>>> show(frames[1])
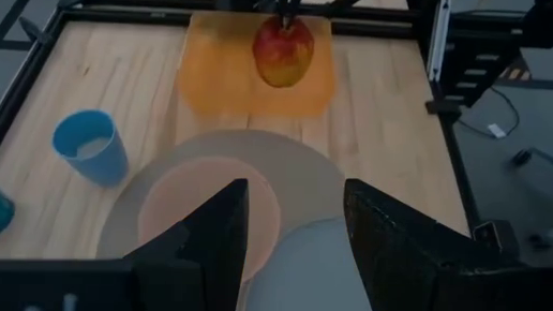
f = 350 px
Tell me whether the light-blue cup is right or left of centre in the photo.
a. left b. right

a.

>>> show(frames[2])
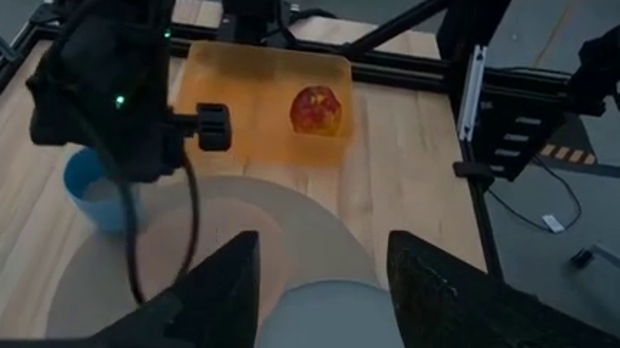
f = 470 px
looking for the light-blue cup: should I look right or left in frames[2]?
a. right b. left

b.

